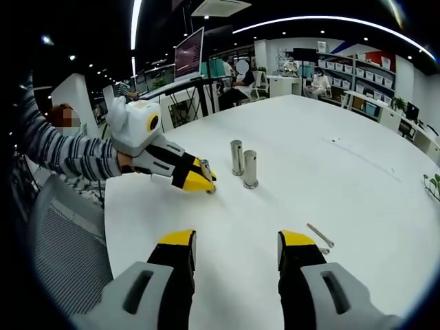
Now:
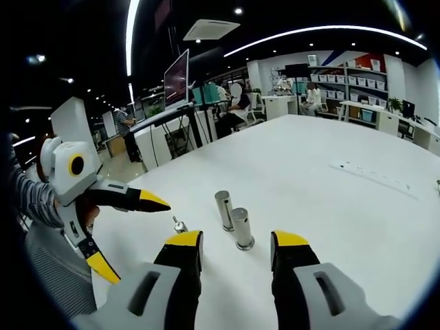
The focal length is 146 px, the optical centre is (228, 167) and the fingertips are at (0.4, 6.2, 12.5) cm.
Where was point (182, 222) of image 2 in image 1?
[206, 160]
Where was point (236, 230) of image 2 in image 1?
[244, 172]
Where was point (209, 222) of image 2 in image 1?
[221, 169]
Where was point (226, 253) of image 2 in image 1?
[235, 191]
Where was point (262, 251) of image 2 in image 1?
[264, 191]
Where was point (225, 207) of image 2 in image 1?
[238, 153]
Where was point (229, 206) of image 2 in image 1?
[240, 152]
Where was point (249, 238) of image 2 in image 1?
[255, 179]
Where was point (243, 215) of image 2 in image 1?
[252, 154]
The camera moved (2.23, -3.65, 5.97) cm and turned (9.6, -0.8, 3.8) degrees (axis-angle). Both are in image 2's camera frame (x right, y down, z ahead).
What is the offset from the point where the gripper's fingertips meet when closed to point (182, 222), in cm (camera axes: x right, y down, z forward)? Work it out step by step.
Match in image 1: (206, 160)
Lens distortion: too large to triangulate
Depth by eye ≈ 15.3 cm
Right of the camera ≈ -5.3 cm
Down from the camera ≈ 6.3 cm
From the fingertips = (right, down, depth) - fingertips = (-5.3, 6.3, 15.3) - (0.4, 6.2, 12.5) = (-5.7, 0.1, 2.8) cm
Between the fingers? no
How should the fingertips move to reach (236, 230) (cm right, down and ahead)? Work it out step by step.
Match in image 1: (244, 172)
Lens distortion: too large to triangulate
Depth by eye ≈ 16.0 cm
Right of the camera ≈ 0.9 cm
Down from the camera ≈ 7.4 cm
From the fingertips = (right, down, depth) - fingertips = (0.9, 7.4, 16.0) - (0.4, 6.2, 12.5) = (0.5, 1.2, 3.5) cm
Between the fingers? no
